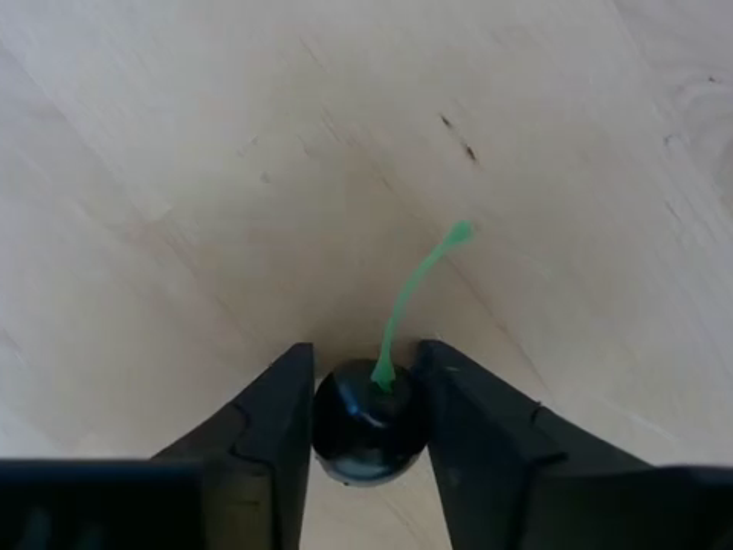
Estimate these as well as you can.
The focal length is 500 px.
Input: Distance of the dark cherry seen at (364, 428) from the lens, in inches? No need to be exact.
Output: 4 inches
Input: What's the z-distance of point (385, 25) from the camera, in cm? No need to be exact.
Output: 10 centimeters
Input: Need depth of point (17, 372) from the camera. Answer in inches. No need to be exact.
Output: 4 inches
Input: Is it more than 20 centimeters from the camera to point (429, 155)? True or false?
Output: false
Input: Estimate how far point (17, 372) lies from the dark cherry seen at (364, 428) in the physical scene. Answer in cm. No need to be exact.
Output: 9 centimeters
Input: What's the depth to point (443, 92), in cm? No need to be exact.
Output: 10 centimeters
